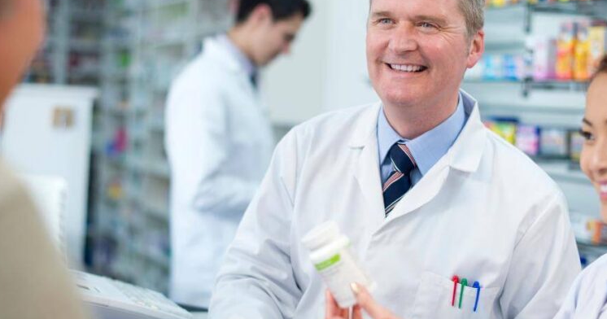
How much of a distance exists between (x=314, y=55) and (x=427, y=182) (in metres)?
3.81

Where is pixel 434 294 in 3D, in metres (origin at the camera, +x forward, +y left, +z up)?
(1.68, -0.27, -0.28)

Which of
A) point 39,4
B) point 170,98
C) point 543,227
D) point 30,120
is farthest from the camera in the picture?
point 30,120

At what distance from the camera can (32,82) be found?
1063cm

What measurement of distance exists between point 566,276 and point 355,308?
1.76 ft

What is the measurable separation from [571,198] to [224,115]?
1.54 m

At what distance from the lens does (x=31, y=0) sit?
2.38ft

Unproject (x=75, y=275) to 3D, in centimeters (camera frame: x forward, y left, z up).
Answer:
(175, 50, -25)

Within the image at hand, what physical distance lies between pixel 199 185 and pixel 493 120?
1.32 m

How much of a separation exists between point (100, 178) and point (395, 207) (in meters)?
8.59

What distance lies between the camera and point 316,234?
1324mm

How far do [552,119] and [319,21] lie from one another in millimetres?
2265

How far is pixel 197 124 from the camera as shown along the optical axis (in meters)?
3.49

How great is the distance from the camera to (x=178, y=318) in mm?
1735

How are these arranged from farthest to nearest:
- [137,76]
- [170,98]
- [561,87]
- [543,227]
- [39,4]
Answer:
[137,76] > [170,98] > [561,87] > [543,227] > [39,4]

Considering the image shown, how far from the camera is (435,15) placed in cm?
178

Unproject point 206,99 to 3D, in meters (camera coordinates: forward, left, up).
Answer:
(3.55, 0.43, 0.26)

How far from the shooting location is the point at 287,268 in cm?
190

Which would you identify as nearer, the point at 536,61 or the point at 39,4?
the point at 39,4

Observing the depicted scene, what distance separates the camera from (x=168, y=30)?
8.12 meters

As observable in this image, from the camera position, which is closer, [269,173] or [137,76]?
[269,173]

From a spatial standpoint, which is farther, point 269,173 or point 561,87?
point 561,87

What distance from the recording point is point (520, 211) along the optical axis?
1681 millimetres
